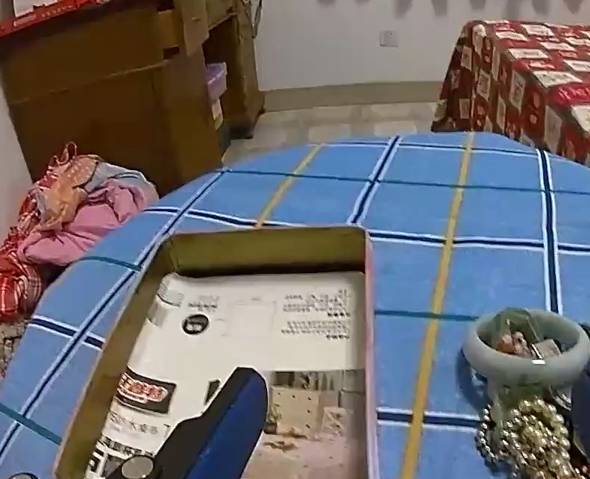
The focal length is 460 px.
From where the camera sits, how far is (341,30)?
2088 mm

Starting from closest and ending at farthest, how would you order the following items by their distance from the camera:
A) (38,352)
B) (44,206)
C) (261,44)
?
(38,352) → (44,206) → (261,44)

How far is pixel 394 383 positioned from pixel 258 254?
13.1 cm

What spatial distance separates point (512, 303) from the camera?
10.77 inches

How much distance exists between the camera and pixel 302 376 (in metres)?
0.26

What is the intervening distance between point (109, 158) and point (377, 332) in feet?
3.96

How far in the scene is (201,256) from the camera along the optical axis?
12.91 inches

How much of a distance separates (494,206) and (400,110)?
1950 mm

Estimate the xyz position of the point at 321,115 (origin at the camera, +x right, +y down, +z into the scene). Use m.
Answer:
(0.116, -0.612, 2.222)

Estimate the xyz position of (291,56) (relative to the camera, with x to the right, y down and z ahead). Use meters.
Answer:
(-0.055, -0.916, 2.200)

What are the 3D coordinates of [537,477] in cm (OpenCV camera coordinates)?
(10.2, 10.8, 16.4)

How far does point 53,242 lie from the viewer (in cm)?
107.2

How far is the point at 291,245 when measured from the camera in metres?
0.31

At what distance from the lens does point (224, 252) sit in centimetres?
32.5

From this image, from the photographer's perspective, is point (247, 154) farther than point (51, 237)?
Yes

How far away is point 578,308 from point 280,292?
0.667 feet

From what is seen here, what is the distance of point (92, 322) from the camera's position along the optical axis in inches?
12.26

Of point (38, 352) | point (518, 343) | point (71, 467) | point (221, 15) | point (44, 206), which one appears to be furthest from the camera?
point (221, 15)

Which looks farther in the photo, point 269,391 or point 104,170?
point 104,170

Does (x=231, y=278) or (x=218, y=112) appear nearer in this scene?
(x=231, y=278)

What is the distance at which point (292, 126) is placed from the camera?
2163mm

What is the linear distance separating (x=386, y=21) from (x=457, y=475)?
220.9 centimetres

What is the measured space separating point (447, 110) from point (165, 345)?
1.42 m
